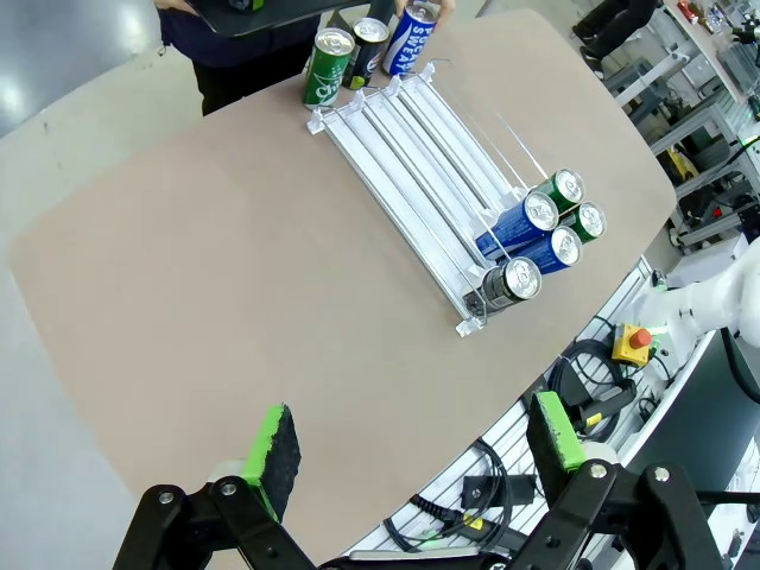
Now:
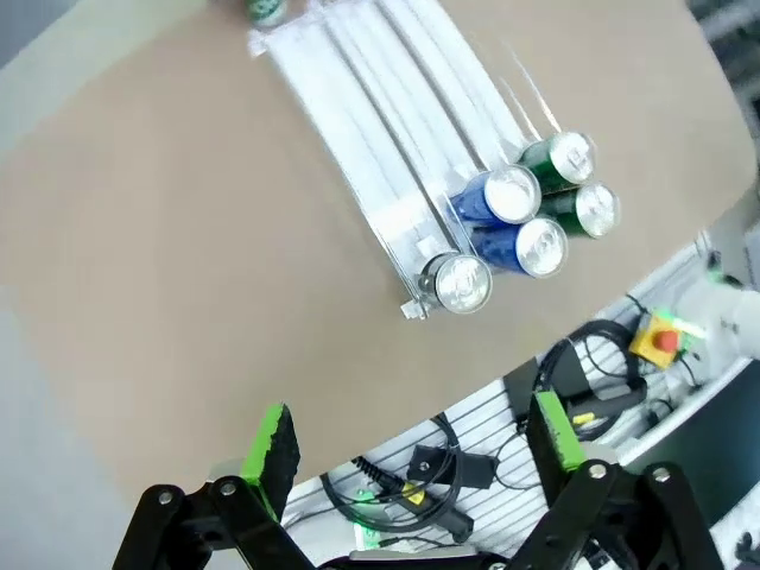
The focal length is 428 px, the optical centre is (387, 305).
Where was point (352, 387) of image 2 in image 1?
[428, 402]
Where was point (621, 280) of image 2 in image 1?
[602, 289]
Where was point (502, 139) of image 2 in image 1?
[504, 193]
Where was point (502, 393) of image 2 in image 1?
[524, 414]
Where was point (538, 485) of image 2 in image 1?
hidden
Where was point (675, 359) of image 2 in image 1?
[649, 357]
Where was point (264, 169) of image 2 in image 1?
[332, 222]
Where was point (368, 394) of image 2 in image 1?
[443, 407]
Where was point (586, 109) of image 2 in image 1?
[550, 169]
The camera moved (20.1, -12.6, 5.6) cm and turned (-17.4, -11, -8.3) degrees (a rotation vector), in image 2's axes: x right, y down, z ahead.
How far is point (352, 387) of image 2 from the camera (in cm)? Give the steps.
In image 1: (428, 402)
Lens distortion: small
With the camera's turn undone = (428, 402) rotated by (17.4, 11, 8.3) degrees = (506, 282)
Disparity in x = 506 - 352 = 154 px
Pixels from centre = 506 - 387 = 119 px
Depth = (focal length × move right - pixels from centre × move ahead) / disparity = (428 × 20.1 - 119 × 5.6) / 154 = (8602.8 - 666.4) / 154 = 7936.4 / 154 = 51.5 cm
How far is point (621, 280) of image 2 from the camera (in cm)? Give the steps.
In image 1: (602, 289)
Lens distortion: too large to triangulate
Estimated depth ≈ 52.9 cm
